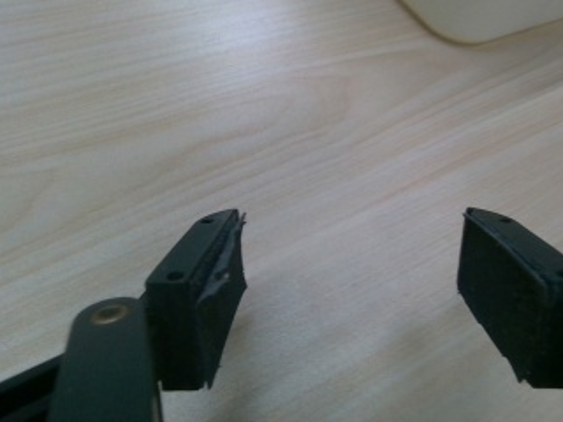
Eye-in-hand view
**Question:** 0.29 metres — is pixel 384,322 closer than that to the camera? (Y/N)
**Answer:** Y

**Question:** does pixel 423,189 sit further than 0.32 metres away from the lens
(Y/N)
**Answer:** N

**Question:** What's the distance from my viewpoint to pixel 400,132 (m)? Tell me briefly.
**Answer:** 0.159 metres or so.

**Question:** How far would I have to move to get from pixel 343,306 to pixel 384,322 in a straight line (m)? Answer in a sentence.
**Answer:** They're about 0.014 metres apart.

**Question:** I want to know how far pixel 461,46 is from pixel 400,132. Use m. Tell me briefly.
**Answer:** Looks like 0.074 metres.

